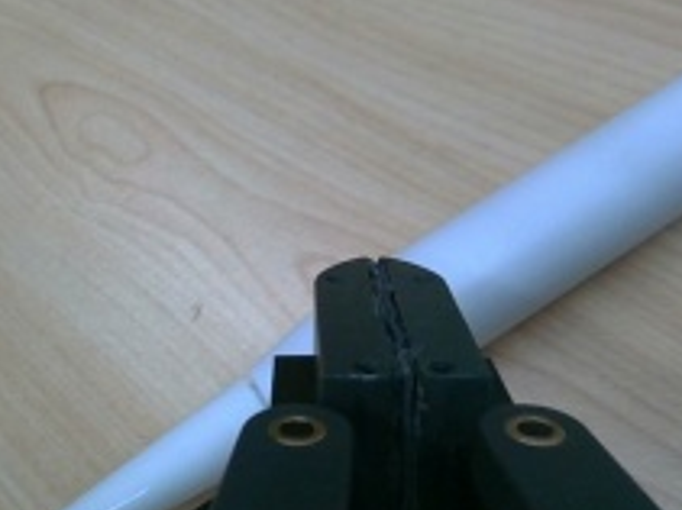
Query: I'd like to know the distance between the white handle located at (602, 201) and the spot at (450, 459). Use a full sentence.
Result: The 3D distance between the white handle located at (602, 201) and the spot at (450, 459) comes to 84 millimetres.
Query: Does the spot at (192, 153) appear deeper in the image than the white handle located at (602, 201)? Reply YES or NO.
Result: YES.
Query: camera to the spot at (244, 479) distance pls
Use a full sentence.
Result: From the lens, the spot at (244, 479) is about 64 millimetres away.
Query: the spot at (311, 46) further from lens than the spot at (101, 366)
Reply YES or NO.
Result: YES.
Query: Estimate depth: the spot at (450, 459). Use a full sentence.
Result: In this image, the depth of the spot at (450, 459) is roughly 78 millimetres.
